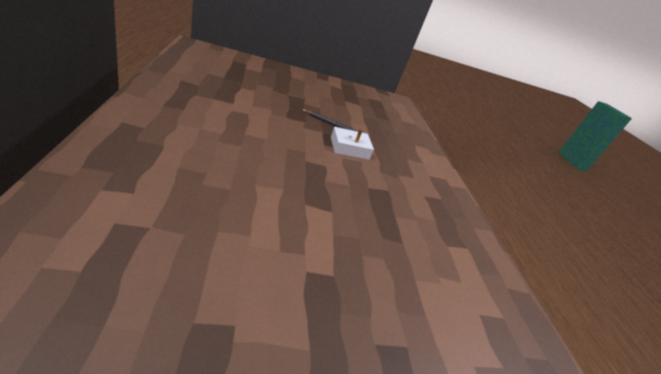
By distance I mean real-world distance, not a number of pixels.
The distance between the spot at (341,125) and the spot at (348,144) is 9.1 cm.
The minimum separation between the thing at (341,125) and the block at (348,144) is 1.6 cm.
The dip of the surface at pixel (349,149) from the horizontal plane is 90 degrees.
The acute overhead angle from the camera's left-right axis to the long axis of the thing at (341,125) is 20 degrees.
